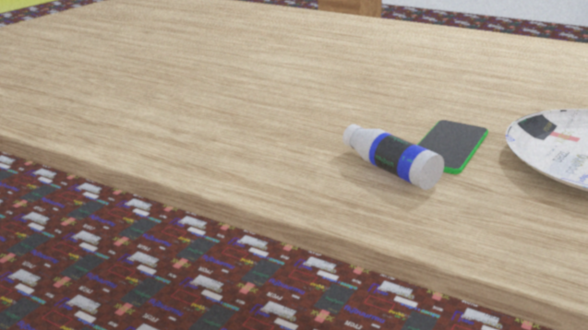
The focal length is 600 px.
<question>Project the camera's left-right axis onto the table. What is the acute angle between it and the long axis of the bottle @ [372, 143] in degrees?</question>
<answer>51°</answer>
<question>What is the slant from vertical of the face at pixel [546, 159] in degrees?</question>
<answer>90°</answer>
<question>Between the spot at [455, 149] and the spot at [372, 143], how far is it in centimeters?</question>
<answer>13 centimetres</answer>
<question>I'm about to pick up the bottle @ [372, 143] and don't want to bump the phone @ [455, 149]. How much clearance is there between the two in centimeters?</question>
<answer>1 centimetre</answer>
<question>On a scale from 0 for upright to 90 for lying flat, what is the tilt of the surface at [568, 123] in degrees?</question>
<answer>66°</answer>
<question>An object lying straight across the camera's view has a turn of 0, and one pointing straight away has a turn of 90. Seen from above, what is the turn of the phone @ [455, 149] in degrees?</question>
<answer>61°</answer>
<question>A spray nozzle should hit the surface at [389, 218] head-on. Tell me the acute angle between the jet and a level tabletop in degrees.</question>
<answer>90°</answer>
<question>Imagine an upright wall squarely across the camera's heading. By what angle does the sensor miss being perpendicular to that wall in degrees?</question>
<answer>63°</answer>
